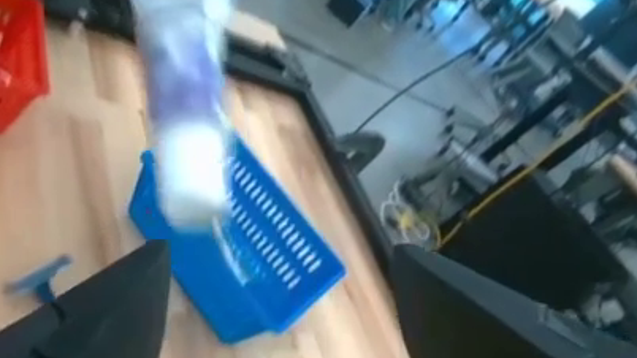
What depth does the camera see the point at [403, 3] at?
(A) 429.5 centimetres
(B) 272.1 centimetres
=> (A)
What's the distance between the point at [618, 151] and the point at [65, 159]?
(A) 297.6 centimetres
(B) 612.2 centimetres
=> (A)
Can you estimate how far the point at [16, 274] is from the point at [95, 149]?
(A) 6.4 centimetres
(B) 13.3 centimetres
(C) 9.2 centimetres
=> (B)
Work out which of the point at [16, 274] and the point at [57, 11] is closer to the camera.
(A) the point at [57, 11]
(B) the point at [16, 274]
=> (B)
For the log: distance between the point at [403, 3] and the point at [57, 11]?
(A) 1518.0 centimetres
(B) 416.7 centimetres
(C) 795.3 centimetres
=> (B)
